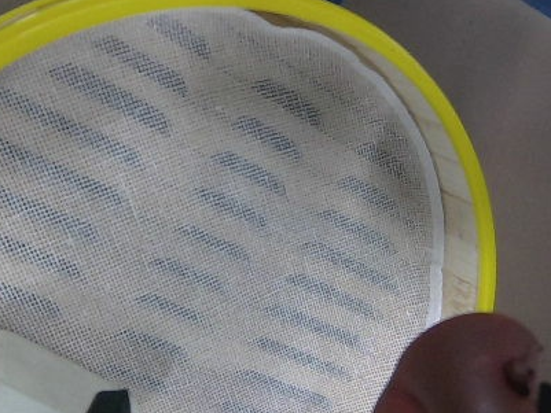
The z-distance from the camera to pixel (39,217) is 0.200 m.
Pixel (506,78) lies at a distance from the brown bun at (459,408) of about 0.195 m.
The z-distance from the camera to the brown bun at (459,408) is 0.144 m.
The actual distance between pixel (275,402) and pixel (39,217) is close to 0.121 m.
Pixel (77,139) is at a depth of 0.198 m.
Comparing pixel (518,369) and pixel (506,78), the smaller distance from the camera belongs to pixel (518,369).
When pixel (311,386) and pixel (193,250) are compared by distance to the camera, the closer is pixel (193,250).
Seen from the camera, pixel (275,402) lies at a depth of 0.259 m.
